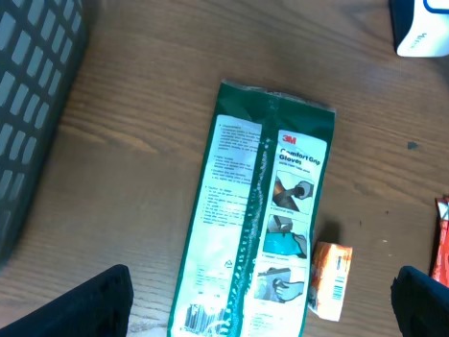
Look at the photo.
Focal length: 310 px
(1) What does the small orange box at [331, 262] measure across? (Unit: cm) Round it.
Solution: roughly 4cm
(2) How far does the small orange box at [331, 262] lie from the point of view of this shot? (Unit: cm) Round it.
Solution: Its depth is about 32cm.
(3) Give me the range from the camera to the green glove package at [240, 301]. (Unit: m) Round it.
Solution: It's roughly 0.31m from the lens.
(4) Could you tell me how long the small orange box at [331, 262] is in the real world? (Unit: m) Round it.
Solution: I'd put the small orange box at [331, 262] at 0.07m.
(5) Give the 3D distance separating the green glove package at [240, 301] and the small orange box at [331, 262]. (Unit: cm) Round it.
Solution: I get 10cm.
